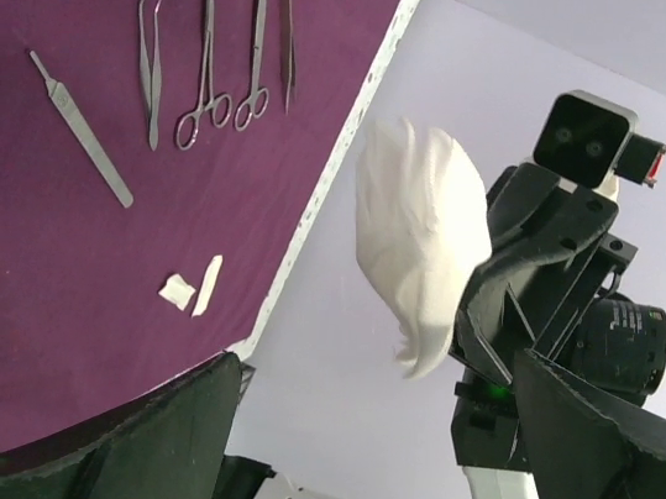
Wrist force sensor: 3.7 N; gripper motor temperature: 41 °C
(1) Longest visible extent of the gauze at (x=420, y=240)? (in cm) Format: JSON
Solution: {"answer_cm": 7.2}
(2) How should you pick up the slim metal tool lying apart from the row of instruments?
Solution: Gently, by the middle of its handle
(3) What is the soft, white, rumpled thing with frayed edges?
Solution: A piece of cloth or gauze
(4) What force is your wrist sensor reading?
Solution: 3.7 N
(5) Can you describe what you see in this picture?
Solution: Metal surgical-style instruments and two small white pieces lie on a purple cloth, while a black robot gripper holds a crumpled piece of white fabric over a pale surface.
